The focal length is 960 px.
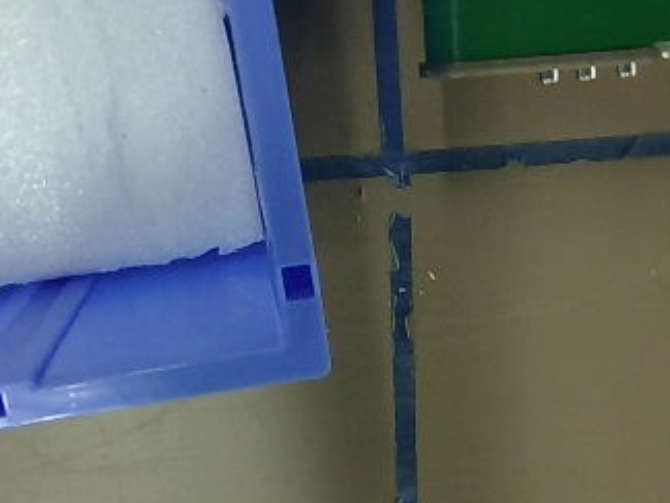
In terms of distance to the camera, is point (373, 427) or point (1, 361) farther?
point (373, 427)

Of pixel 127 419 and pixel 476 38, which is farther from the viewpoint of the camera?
pixel 127 419

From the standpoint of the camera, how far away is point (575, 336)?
17.28 inches

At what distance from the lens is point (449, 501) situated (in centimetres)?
45.2

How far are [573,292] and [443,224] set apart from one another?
0.227 ft

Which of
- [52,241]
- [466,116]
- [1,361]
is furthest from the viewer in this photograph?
[466,116]

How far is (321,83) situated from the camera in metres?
0.400

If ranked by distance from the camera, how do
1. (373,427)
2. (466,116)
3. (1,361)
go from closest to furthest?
1. (1,361)
2. (466,116)
3. (373,427)

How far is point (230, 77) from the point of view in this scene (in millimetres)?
367

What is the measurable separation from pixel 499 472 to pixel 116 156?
23.0cm

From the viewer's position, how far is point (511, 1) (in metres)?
0.341

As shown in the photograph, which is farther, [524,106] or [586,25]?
[524,106]

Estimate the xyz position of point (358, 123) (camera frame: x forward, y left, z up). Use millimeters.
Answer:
(406, -10, 54)

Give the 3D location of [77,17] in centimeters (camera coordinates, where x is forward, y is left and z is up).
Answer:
(35.7, 9.5, 8.6)

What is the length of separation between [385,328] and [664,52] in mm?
163

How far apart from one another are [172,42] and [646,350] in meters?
0.254

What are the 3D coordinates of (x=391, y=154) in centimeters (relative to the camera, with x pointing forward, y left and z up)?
(41.0, -2.4, 4.1)

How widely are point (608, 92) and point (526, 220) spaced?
6.4 cm

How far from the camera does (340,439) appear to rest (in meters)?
0.438

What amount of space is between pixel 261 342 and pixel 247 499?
0.178m

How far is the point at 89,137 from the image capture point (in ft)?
1.201

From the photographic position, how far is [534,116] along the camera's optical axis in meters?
0.414

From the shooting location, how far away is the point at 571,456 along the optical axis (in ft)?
1.486
